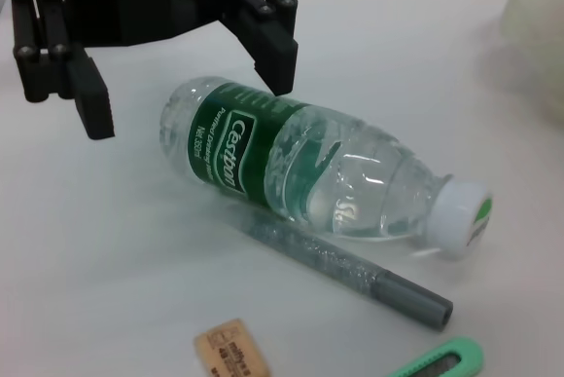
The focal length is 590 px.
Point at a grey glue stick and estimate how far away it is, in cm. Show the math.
Position in the image: (345, 265)
Edge pixels: (331, 277), (344, 250)
Span in the image = sqrt((344 - 331)^2 + (277 - 250)^2) = 30 px
Actual span ≈ 1.4 cm
Distance from the camera = focal length * actual span / span in the image = 590 * 1.4 / 30 = 27.5 cm
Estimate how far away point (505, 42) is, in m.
0.44
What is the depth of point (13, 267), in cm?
31.8
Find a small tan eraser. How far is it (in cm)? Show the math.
Position in the image: (231, 363)
Edge pixels: (209, 374), (258, 351)
Span in the image = sqrt((258 - 209)^2 + (374 - 351)^2) = 54 px
Actual span ≈ 2.2 cm
Distance from the camera = focal length * actual span / span in the image = 590 * 2.2 / 54 = 24.0 cm
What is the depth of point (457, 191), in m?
0.25
